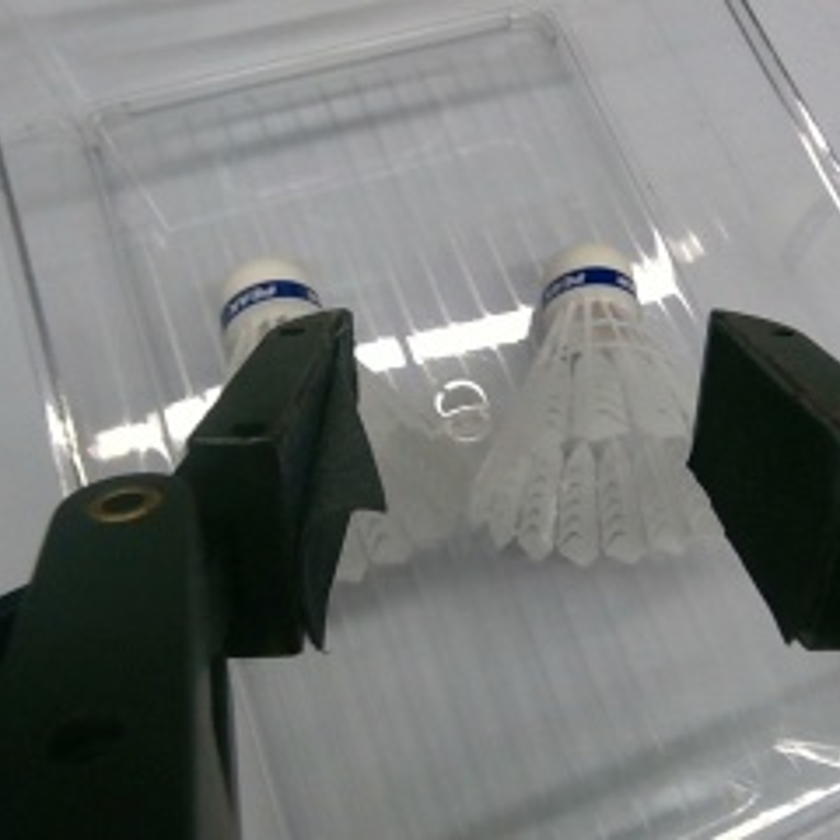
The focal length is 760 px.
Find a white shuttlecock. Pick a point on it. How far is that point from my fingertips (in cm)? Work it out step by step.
Where the fingertips would meet: pixel (525, 388), depth ≈ 10.8 cm
White shuttlecock: pixel (586, 495), depth ≈ 20.0 cm
Forward = object depth - fingertip depth = 20.0 - 10.8 = 9.2 cm
Right of the fingertips ≈ 2.0 cm
Down from the fingertips ≈ 2.4 cm
Distance = √(forward² + right² + down²) = √(9.2² + 2.0² + 2.4²) = 9.7 cm
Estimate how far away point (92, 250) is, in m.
0.21
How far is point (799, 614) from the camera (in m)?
0.09
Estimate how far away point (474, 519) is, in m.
0.20
